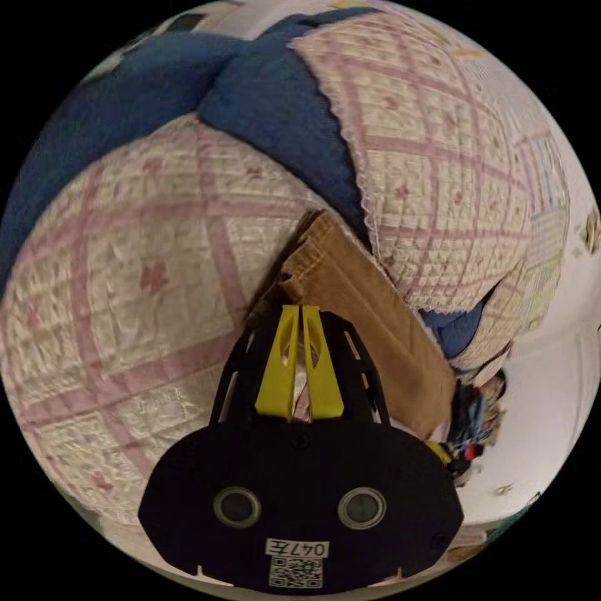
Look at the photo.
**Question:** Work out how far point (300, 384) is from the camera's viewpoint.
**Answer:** 11.6 inches.

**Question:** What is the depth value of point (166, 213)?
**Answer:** 8.9 inches.

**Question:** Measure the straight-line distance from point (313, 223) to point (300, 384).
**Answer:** 14.0 inches.

